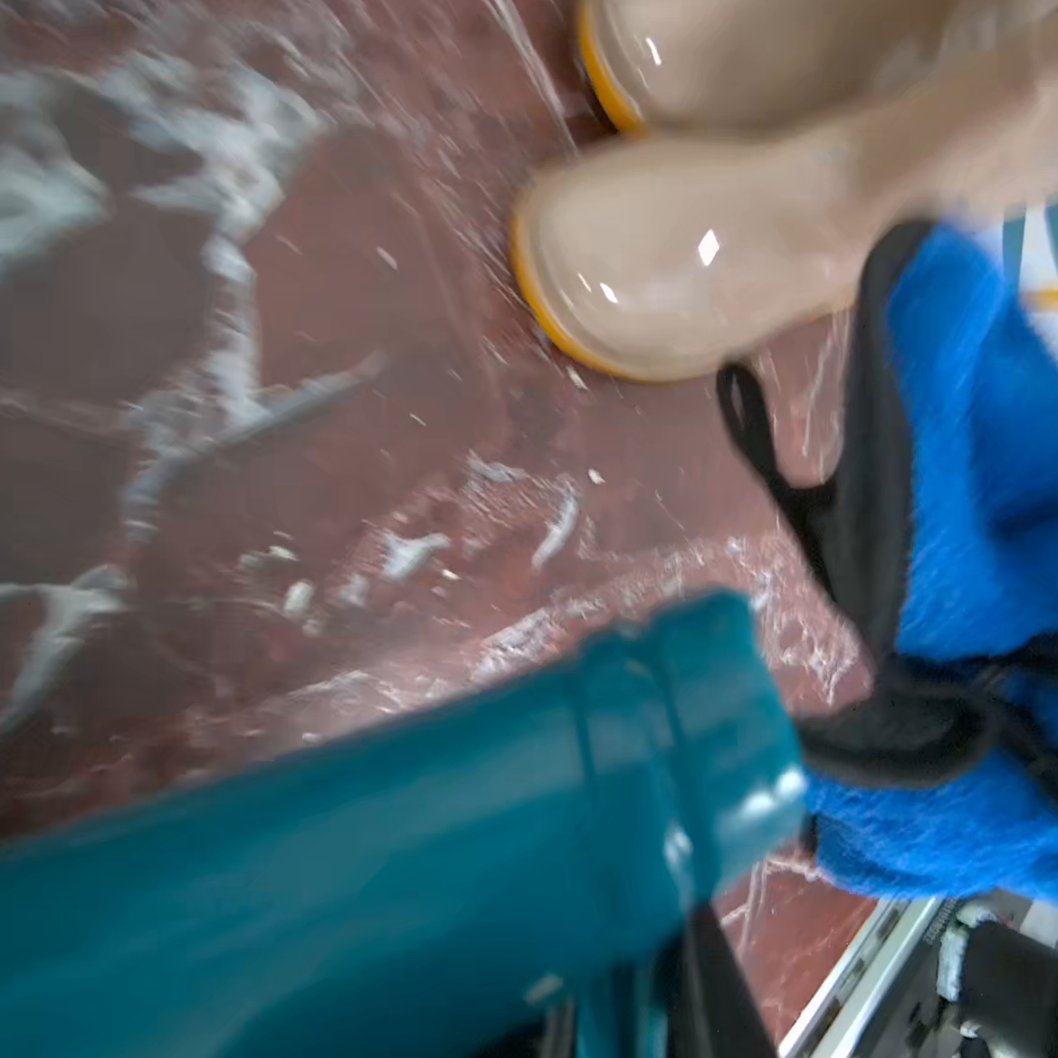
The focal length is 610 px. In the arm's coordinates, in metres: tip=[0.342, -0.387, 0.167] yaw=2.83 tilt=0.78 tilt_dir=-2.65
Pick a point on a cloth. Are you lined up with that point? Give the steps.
Cloth: pixel (1022, 557)
Spot straight below the gripper: (383, 705)
Offset right in the image ≈ 0.069 m
Offset up in the image ≈ 0.047 m
Image right, in the arm's axes = (cos(yaw), sin(yaw)) = (cos(2.83), sin(2.83)) = (-0.952, 0.307)
Image up, in the arm's axes = (-sin(yaw), cos(yaw)) = (-0.307, -0.952)
Move = offset right × image right + offset up × image up = 0.069 × (-0.952, 0.307) + 0.047 × (-0.307, -0.952) = (-0.080, -0.024) m
Target = tip + move = (0.342, -0.387) + (-0.080, -0.024) = (0.262, -0.411) m
Distance to move = √((-0.080)² + (-0.024)²) = 0.084 m
Lined up (within 0.02 m)? 0.084 ≥ 0.02, so no
